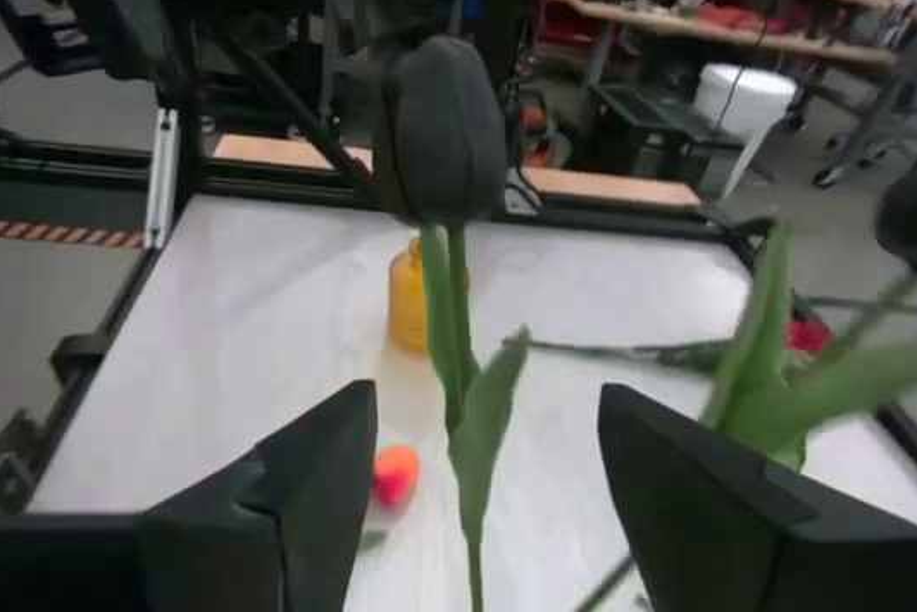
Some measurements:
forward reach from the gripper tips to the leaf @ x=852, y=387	3 cm.
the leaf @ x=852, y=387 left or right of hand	Right.
